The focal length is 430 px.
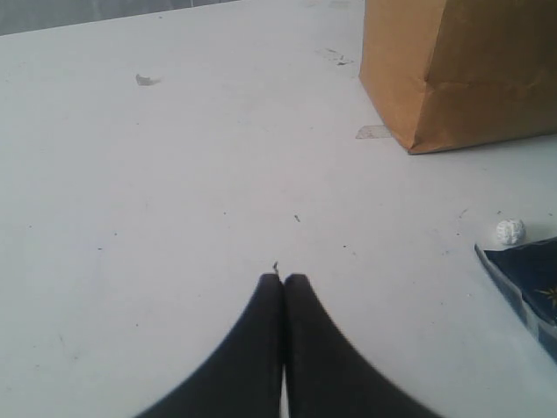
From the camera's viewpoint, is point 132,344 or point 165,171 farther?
point 165,171

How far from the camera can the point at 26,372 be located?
0.246 meters

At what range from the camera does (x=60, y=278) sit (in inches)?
11.48

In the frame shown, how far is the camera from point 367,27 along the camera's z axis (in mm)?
404

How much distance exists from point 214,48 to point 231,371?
1.721 feet

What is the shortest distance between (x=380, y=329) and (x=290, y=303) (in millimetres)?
175

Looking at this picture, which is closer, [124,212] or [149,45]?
[124,212]

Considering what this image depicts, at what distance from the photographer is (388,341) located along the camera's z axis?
251mm

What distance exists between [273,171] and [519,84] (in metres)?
0.200

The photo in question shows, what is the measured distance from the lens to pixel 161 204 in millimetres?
339

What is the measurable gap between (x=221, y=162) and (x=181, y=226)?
0.079 metres

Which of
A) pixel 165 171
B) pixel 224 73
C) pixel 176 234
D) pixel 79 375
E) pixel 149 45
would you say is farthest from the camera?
pixel 149 45

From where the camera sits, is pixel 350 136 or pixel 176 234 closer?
pixel 176 234

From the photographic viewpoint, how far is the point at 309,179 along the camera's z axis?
354mm

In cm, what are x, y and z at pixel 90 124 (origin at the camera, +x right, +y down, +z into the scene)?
(-18.5, -8.3, 42.4)

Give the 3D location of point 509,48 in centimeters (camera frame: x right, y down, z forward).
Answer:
(16.3, -11.3, 30.4)

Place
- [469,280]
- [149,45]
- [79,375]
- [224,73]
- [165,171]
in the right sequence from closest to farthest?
[79,375], [469,280], [165,171], [224,73], [149,45]

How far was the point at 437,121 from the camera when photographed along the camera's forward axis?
0.350m

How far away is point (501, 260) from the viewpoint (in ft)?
0.883

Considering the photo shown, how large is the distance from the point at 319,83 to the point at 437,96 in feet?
0.531

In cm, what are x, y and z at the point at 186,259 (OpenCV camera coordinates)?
(-6.3, 3.4, 29.8)

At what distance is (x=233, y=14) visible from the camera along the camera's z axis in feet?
2.040

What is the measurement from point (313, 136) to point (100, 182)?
7.45 inches
